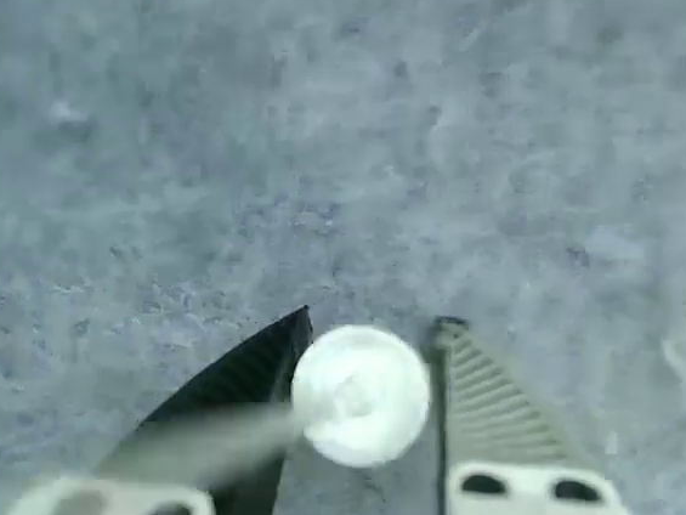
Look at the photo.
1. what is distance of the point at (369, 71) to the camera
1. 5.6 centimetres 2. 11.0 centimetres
2
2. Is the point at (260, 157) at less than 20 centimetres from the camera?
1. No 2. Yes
2
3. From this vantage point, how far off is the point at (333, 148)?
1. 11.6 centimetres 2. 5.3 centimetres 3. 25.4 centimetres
1
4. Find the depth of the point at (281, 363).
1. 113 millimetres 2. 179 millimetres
1
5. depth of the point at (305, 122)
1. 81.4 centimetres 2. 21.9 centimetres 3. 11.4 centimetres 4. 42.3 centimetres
3
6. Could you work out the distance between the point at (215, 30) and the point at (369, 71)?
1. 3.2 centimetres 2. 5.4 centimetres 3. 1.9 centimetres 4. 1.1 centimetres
1
